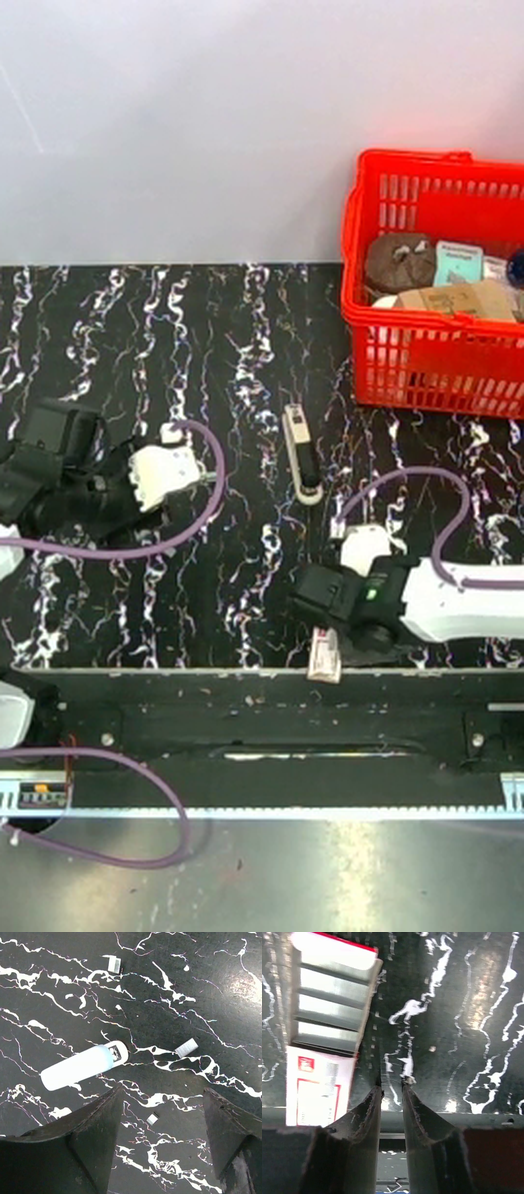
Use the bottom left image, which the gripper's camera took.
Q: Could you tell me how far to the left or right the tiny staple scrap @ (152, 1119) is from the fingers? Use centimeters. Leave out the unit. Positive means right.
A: -1.4
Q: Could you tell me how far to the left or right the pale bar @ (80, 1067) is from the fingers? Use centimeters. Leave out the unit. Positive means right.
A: -8.7
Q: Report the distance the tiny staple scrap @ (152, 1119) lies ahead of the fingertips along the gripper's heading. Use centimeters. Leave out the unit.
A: 4.9
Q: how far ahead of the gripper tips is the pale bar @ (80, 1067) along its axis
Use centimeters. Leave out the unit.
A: 6.7
